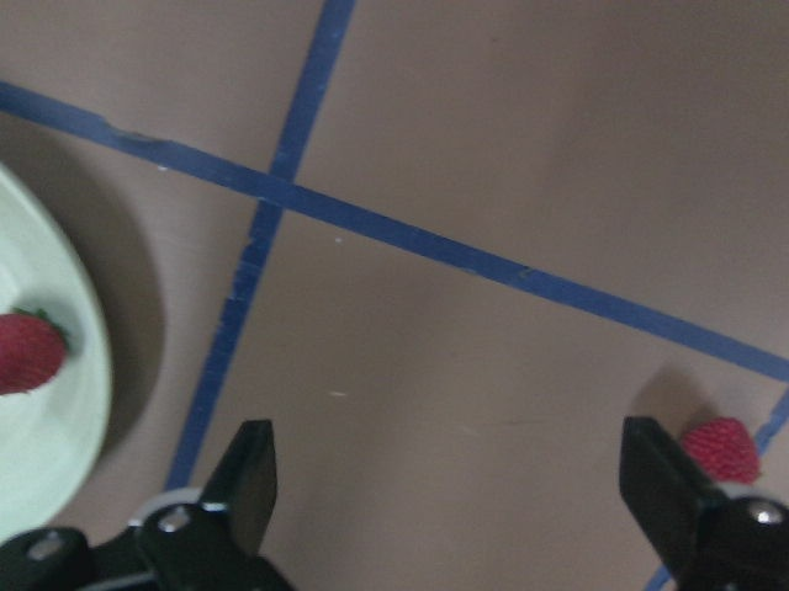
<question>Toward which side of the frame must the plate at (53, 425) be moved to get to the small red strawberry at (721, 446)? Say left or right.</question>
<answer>right</answer>
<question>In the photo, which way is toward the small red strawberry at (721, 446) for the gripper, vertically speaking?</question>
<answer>down</answer>
